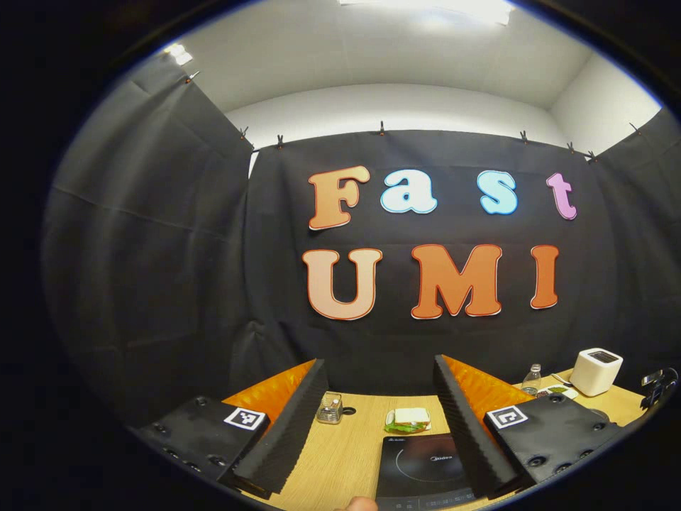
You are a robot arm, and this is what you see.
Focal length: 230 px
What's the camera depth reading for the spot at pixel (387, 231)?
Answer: 32.9 in
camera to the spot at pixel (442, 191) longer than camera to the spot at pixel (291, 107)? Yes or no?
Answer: no
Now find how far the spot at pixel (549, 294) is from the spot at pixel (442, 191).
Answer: 26.1 in
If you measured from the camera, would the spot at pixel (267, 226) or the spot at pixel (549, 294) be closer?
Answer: the spot at pixel (549, 294)
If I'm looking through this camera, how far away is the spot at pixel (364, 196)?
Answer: 35.1 in
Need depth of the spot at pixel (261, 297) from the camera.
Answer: 35.6 in
